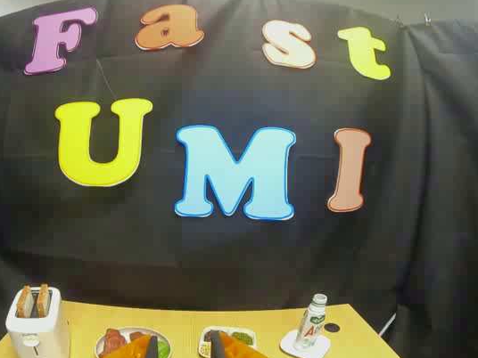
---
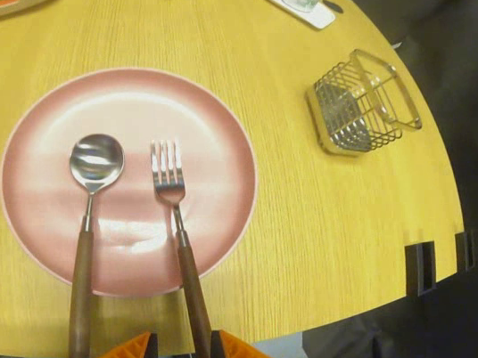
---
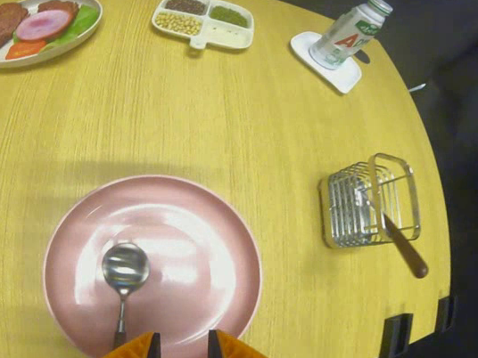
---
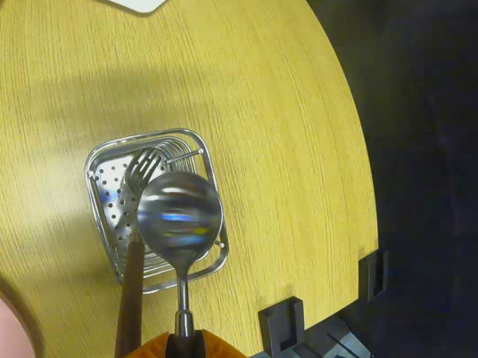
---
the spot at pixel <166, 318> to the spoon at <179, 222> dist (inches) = 7
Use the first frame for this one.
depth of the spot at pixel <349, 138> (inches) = 36
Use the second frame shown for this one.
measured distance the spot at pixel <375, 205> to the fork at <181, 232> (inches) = 10
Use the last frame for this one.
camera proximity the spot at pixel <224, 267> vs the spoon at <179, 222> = spoon at <179, 222>
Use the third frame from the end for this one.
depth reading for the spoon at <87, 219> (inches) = 7
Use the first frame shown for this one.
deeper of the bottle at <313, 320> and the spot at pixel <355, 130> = spot at pixel <355, 130>
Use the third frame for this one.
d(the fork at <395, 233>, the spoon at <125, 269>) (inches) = 10
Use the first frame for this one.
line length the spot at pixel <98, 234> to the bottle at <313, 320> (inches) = 27
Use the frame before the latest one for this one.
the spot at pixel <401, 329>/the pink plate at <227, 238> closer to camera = pink plate at <227, 238>
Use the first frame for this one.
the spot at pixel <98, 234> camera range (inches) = 31
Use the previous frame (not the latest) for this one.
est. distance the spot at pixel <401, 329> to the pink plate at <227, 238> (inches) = 13
